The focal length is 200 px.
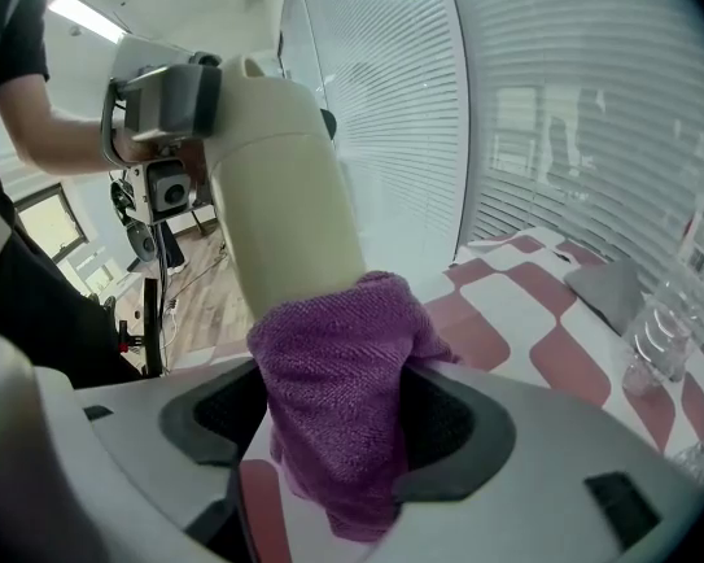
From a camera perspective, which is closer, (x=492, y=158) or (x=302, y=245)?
(x=302, y=245)

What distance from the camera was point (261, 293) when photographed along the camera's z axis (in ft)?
0.236

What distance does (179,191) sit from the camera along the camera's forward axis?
4.20 inches

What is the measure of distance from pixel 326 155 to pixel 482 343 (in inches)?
7.29

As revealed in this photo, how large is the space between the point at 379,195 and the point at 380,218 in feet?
0.413

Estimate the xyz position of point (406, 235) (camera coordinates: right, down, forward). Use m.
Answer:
(0.234, -0.193, 0.813)

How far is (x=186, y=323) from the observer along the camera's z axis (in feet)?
4.004

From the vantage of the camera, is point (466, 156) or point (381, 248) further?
point (381, 248)

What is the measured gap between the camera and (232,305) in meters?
1.332

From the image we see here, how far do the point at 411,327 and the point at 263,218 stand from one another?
71 mm

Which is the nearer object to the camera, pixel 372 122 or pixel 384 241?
pixel 372 122

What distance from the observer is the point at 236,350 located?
0.173 metres

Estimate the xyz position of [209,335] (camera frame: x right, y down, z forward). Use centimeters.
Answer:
(-95.9, 39.0, 113.1)

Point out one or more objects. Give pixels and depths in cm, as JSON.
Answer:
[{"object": "drink container", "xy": [284, 179], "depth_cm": 6.4}, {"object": "cloth", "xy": [336, 387], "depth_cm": 6.5}]

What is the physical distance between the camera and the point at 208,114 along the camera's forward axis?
0.129 feet

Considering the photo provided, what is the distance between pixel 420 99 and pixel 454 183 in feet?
0.879

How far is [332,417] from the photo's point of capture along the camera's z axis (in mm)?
66

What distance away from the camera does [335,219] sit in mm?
76
